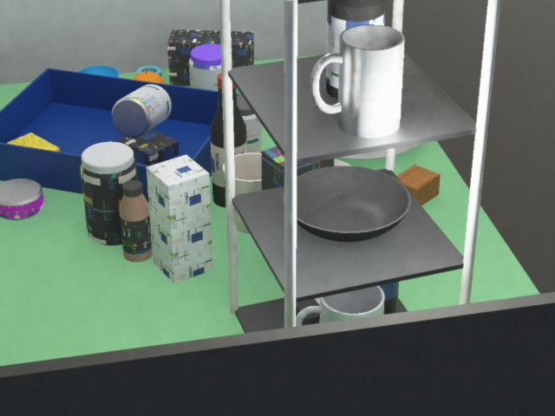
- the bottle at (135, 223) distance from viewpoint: 1.82 m
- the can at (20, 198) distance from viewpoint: 1.95 m
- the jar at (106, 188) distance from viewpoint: 1.83 m
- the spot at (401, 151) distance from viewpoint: 2.11 m
